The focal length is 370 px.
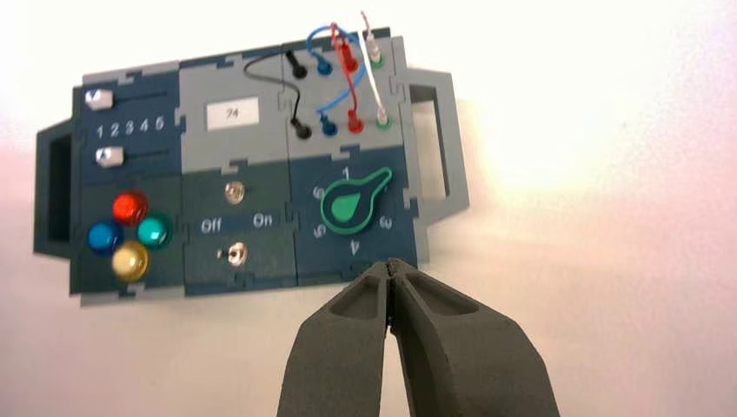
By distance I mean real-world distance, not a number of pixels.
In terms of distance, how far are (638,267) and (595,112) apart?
162mm

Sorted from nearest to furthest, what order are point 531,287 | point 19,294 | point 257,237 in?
point 257,237, point 531,287, point 19,294

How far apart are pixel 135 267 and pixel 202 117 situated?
14.3cm

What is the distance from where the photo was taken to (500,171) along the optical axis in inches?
15.15

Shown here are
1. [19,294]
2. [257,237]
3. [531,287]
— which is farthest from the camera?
[19,294]

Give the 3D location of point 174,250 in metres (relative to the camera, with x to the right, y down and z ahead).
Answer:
(-0.167, 0.039, 0.320)

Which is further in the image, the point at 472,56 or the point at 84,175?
the point at 472,56

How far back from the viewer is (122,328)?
0.403 meters

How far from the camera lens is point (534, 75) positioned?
39.5cm

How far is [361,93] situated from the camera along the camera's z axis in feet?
1.057

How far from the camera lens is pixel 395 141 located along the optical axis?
0.312 m

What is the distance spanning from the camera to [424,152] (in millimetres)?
393

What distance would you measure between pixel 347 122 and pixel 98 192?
9.33 inches

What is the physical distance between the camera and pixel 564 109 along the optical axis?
0.387 metres

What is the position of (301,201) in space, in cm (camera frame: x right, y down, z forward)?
(-5.6, -0.4, 31.4)

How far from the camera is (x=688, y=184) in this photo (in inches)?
14.31

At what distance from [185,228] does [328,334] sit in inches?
11.32

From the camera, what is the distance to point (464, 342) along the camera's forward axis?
0.246 ft

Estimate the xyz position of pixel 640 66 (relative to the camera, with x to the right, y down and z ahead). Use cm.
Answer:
(28.7, -14.7, 38.5)

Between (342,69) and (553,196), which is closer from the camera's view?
(342,69)

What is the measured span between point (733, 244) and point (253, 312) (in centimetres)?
47.9

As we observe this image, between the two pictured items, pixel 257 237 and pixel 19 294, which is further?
pixel 19 294

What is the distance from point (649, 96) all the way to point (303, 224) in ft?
1.232
